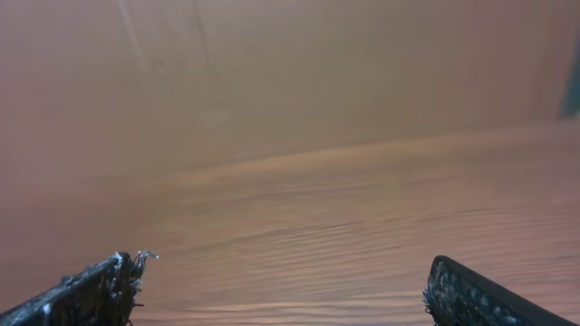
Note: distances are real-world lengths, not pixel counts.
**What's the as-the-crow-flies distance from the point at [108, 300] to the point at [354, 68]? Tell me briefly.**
Close to 563 mm.

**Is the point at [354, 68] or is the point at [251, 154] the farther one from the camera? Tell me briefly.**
The point at [251, 154], by depth.

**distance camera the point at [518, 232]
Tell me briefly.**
331 mm or so.

